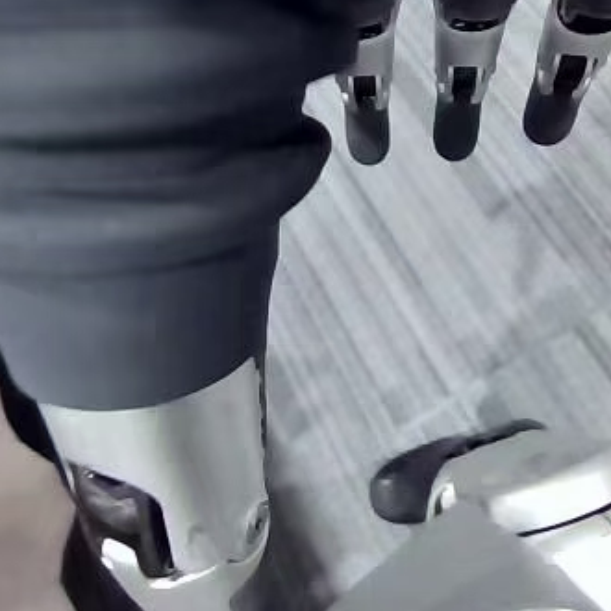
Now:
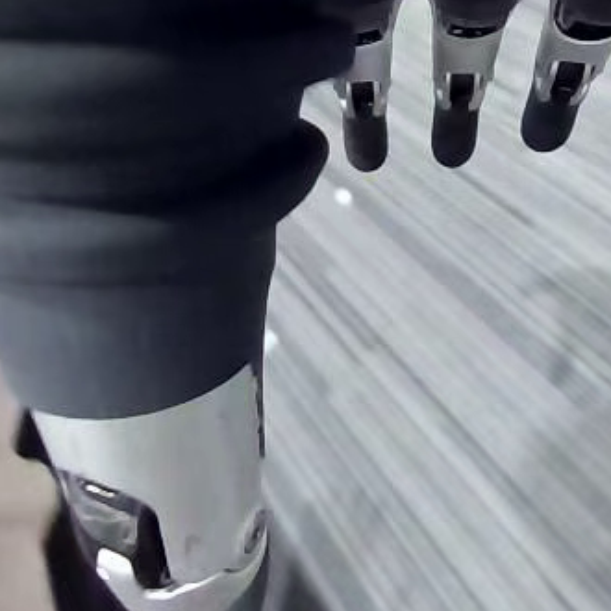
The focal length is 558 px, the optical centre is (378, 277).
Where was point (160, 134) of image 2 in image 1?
on the gripper
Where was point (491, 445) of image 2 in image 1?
[406, 234]
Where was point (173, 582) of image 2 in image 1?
on the gripper
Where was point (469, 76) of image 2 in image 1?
on the gripper
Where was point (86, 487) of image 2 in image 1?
on the gripper
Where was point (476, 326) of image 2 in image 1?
[418, 128]
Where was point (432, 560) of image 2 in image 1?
[335, 318]
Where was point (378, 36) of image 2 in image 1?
on the gripper
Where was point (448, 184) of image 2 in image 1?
out of view
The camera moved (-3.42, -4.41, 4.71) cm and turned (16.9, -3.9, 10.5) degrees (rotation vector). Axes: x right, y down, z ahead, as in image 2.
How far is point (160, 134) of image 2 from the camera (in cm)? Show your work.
In image 1: it moves with the camera, so can't triangulate
Estimated depth ≈ 5.1 cm
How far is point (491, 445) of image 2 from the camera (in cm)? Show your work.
In image 1: (406, 234)
Lens distortion: small
Corrected for the turn = (406, 234) rotated by (-16.9, 3.9, -10.5) degrees = (452, 392)
Parallax in y = 392 − 445 = -53 px
Pixels from centre = 392 − 277 = 115 px
Depth = (focal length × move down − pixels from centre × move ahead) / parallax = (558 × (-4.41) − 115 × 4.71) / (-53) = (-2460.78 − 541.65) / (-53) = -3002.43 / (-53) = 56.6 cm
